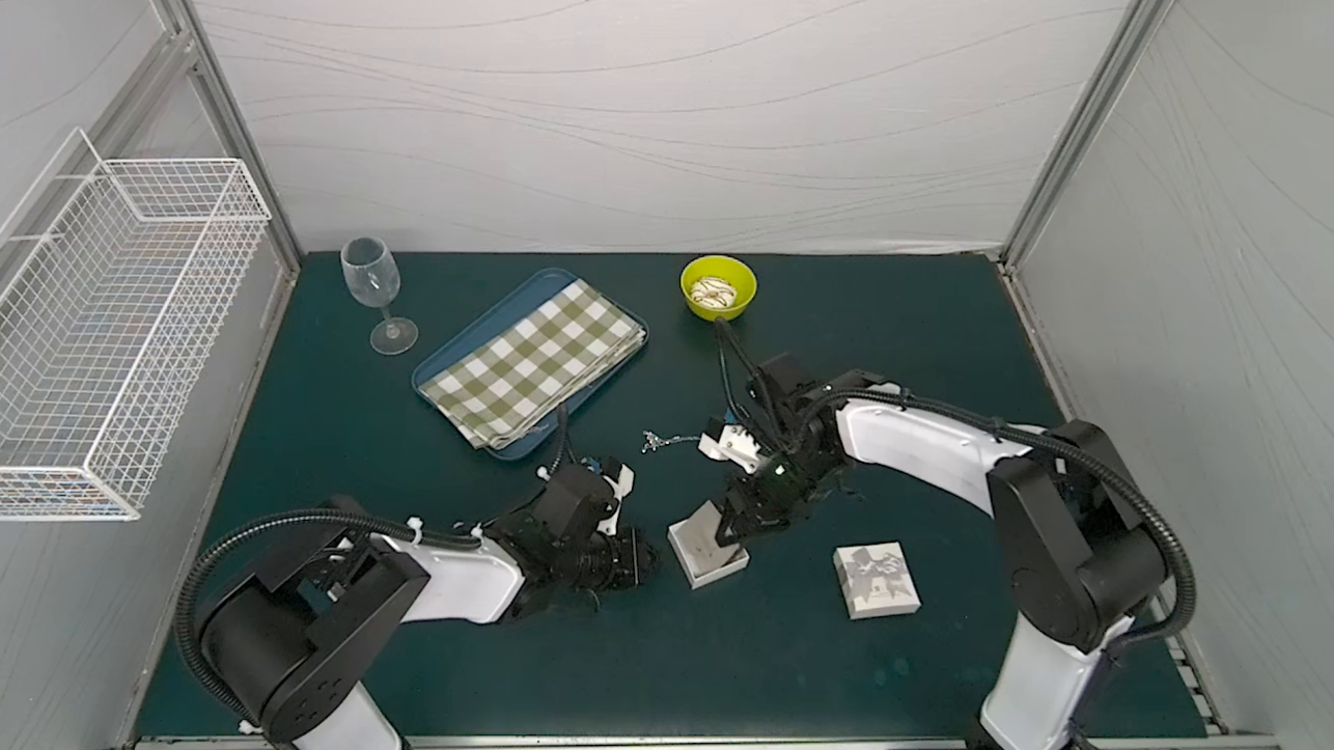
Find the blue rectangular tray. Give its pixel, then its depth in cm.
(494, 326), 114.1 cm
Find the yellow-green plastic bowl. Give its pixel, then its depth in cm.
(741, 276), 116.5 cm
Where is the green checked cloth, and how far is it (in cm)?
(517, 381), 107.7 cm
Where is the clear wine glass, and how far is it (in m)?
(369, 270), 0.997 m
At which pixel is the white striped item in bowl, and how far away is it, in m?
(713, 292), 1.153 m
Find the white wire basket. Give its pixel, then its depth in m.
(61, 373), 0.700 m
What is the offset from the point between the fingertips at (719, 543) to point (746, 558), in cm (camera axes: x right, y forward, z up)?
3.2, 0.5, -2.0
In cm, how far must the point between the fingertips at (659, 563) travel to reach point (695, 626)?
8.0
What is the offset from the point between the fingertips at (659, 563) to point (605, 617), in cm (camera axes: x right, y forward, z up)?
-6.3, -3.6, -5.0
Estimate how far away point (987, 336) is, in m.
1.163
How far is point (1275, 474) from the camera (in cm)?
78.3
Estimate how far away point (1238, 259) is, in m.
0.827
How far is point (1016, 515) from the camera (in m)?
0.501
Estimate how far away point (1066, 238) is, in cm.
115.1
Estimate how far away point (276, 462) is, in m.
1.014
